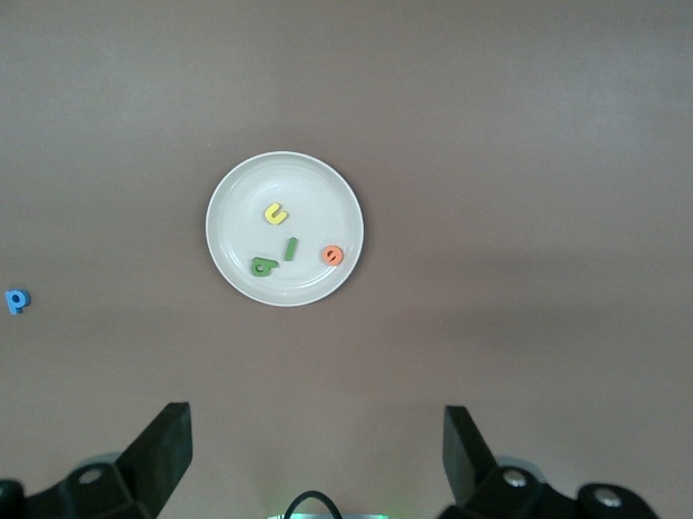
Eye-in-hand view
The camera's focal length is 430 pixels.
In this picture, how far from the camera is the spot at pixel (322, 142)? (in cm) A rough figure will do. 54 cm
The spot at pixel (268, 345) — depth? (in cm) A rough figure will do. 61 cm
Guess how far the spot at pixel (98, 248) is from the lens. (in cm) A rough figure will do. 57 cm
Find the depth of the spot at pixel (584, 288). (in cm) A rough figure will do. 59 cm
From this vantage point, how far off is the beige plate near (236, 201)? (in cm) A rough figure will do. 55 cm
